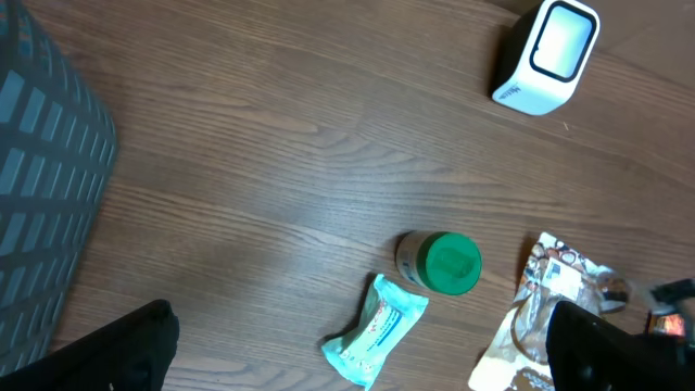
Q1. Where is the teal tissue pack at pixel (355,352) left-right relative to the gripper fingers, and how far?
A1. Right: 7 millimeters

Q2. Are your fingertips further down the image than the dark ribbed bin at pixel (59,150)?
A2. Yes

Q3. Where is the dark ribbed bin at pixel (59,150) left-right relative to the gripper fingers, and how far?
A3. Left: 209 millimeters

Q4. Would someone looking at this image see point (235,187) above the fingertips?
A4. Yes

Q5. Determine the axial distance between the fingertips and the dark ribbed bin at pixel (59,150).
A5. ~169 millimeters

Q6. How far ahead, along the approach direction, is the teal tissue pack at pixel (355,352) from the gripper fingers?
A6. ~202 millimeters

